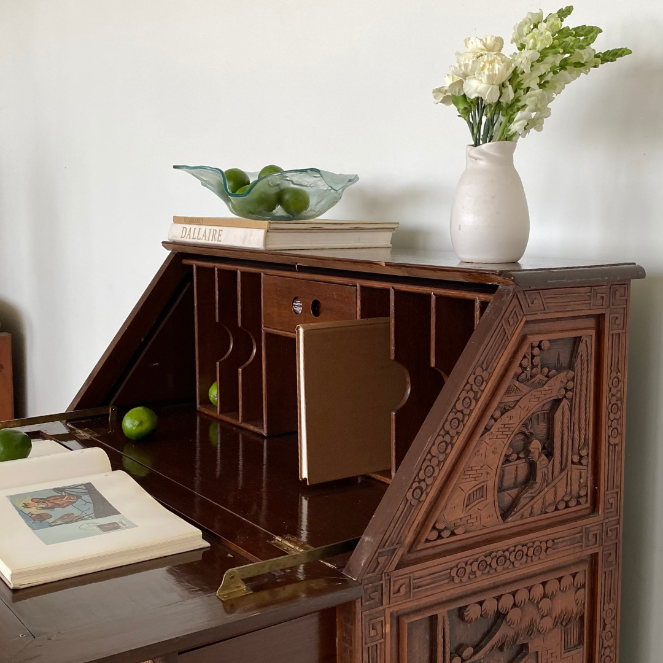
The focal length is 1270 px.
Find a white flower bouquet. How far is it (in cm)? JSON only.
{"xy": [519, 75], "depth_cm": 186.1}
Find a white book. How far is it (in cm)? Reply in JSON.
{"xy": [283, 232], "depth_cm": 219.7}
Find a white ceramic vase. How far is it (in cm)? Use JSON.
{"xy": [489, 207], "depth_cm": 189.9}
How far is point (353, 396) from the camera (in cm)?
210.0
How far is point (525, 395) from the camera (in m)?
1.82
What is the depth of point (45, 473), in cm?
211.9
